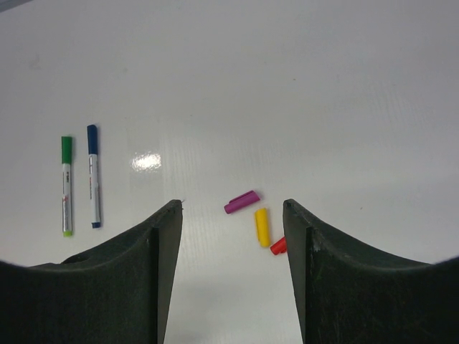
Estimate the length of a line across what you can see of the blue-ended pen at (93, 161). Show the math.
True size ≈ 14.0 cm
Endpoints: (92, 125), (96, 227)
Apparent size = √((96 − 92)² + (227 − 125)²) = 102 px
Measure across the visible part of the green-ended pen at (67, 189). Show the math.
True size ≈ 13.9 cm
Endpoints: (67, 136), (67, 236)
Apparent size = 236 − 136 = 100 px
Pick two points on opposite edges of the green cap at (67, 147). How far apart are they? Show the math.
True size ≈ 3.8 cm
Endpoints: (67, 136), (67, 163)
Apparent size = 163 − 136 = 27 px
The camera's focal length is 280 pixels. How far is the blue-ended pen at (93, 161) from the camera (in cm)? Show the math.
Distance = focal length × true size / apparent size = 280 × 14.0 / 102 = 38.4 cm
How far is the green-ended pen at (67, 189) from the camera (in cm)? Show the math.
Distance = focal length × true size / apparent size = 280 × 13.9 / 100 = 38.9 cm
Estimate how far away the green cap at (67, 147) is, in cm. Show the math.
Distance = focal length × true size / apparent size = 280 × 3.8 / 27 = 39.4 cm
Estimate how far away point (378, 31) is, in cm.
31.2
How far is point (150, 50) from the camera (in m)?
0.388
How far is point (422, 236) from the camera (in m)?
0.276
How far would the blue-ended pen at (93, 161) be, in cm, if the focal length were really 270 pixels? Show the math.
Distance = focal length × true size / apparent size = 270 × 14.0 / 102 = 37.1 cm
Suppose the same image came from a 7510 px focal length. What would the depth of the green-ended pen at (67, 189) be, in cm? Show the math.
Distance = focal length × true size / apparent size = 7510 × 13.9 / 100 = 1043.9 cm
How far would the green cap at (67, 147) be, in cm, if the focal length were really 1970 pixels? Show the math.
Distance = focal length × true size / apparent size = 1970 × 3.8 / 27 = 277.3 cm
